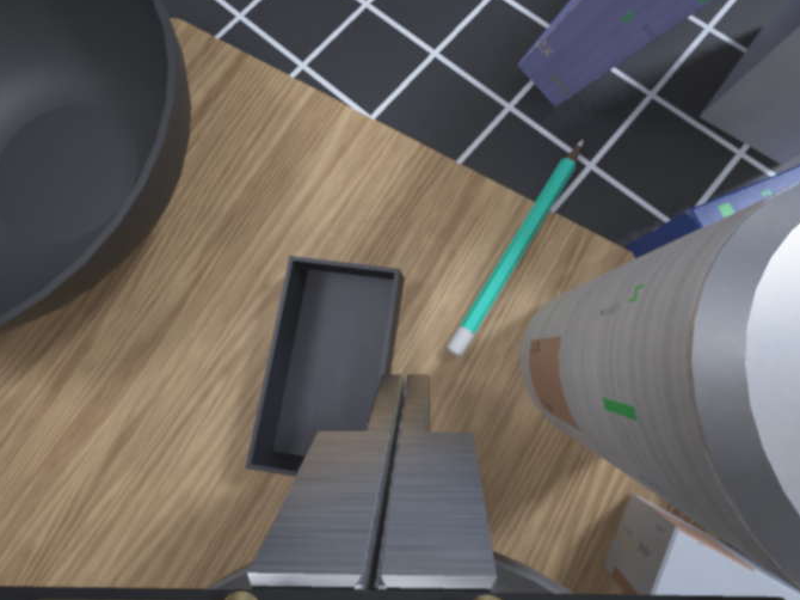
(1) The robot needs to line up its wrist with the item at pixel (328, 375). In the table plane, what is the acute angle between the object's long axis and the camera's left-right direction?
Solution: About 82 deg
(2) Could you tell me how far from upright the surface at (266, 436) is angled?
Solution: About 0 deg
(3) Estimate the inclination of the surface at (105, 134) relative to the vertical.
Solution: About 90 deg
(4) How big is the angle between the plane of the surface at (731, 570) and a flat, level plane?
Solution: About 0 deg
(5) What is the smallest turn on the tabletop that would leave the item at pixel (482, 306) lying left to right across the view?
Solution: About 57 deg
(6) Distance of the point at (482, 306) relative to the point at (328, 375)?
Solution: About 0.08 m
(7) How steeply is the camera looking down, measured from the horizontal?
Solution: About 80 deg
